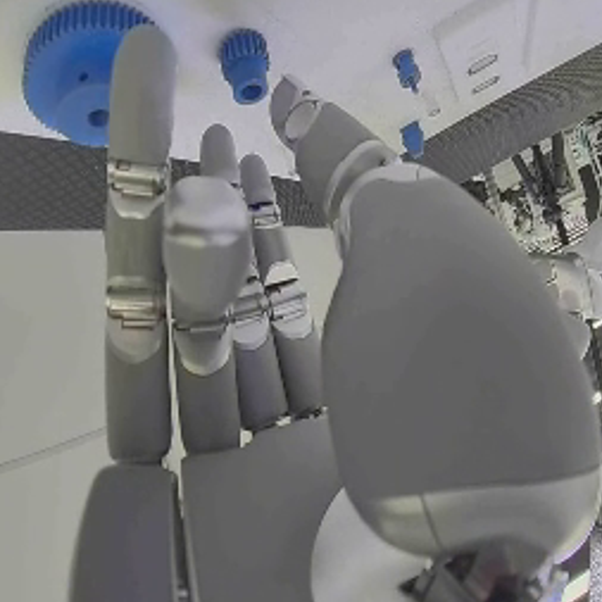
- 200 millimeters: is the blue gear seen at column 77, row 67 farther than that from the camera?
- nope
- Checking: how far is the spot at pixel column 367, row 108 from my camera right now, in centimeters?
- Depth: 21.2 centimeters.
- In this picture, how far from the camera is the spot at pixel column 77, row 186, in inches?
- Looks like 7.3 inches.
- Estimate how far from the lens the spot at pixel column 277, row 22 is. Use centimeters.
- Looks like 11.6 centimeters.
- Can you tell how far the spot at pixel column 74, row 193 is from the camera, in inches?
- The camera is 7.6 inches from the spot at pixel column 74, row 193.
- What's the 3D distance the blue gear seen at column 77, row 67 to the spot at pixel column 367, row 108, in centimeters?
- ~18.8 centimeters
